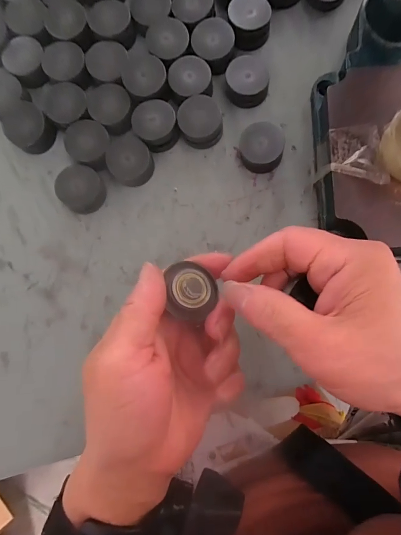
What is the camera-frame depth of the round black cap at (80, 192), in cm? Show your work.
Edge pixels: (54, 189), (106, 189)
Physical span across the line of sight ≈ 4.0 cm
Span in pixels = 106 - 54 = 52 px
Focal length ≈ 320 px
Depth = focal length × physical span / span in pixels = 320 × 4.0 / 52 = 24.6 cm
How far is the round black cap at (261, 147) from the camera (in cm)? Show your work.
Edge pixels: (261, 121), (261, 174)
Physical span across the line of sight ≈ 4.0 cm
Span in pixels = 174 - 121 = 53 px
Depth = focal length × physical span / span in pixels = 320 × 4.0 / 53 = 24.2 cm
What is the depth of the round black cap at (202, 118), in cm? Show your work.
Edge pixels: (199, 94), (199, 149)
Physical span across the line of sight ≈ 4.2 cm
Span in pixels = 149 - 94 = 55 px
Depth = focal length × physical span / span in pixels = 320 × 4.2 / 55 = 24.4 cm
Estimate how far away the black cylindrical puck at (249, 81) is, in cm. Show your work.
Edge pixels: (246, 54), (246, 108)
Physical span across the line of sight ≈ 4.2 cm
Span in pixels = 108 - 54 = 54 px
Depth = focal length × physical span / span in pixels = 320 × 4.2 / 54 = 24.9 cm
